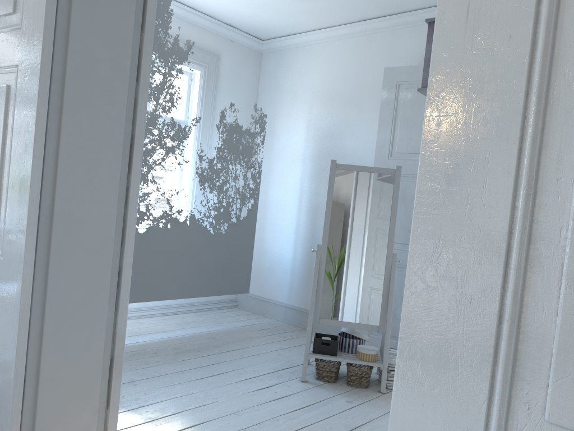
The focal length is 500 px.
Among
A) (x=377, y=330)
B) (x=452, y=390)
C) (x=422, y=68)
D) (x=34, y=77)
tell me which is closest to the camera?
(x=452, y=390)

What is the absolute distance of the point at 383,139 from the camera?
13.3 ft

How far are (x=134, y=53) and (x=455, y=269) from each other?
1.48 metres

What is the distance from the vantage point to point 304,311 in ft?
15.5

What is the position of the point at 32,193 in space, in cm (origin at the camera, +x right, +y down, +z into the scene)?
(-77, -9, 151)

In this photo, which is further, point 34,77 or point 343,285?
point 343,285

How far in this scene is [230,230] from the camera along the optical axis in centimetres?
451

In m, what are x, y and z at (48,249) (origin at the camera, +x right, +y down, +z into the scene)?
(-0.76, 0.08, 1.57)

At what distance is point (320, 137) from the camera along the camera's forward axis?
4719 millimetres

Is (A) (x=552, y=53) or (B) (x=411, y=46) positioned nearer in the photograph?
(A) (x=552, y=53)

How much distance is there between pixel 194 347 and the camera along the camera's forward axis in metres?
3.78

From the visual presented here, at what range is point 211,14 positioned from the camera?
4561 mm

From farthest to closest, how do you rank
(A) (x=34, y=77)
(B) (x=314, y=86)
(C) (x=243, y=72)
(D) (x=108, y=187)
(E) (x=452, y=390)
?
(C) (x=243, y=72) > (B) (x=314, y=86) > (D) (x=108, y=187) > (A) (x=34, y=77) > (E) (x=452, y=390)

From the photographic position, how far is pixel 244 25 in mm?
4764

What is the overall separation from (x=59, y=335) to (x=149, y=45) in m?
1.03

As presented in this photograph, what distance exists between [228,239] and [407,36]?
7.62ft

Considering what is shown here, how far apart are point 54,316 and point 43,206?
1.16ft

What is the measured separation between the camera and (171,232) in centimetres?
404

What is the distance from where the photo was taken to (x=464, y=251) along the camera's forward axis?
1.97 ft

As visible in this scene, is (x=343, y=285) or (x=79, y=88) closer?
(x=79, y=88)

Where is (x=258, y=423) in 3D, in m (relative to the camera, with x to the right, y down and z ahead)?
(-0.15, 1.04, 2.59)

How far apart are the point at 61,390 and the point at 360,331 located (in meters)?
2.85

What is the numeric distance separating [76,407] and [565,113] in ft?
5.58
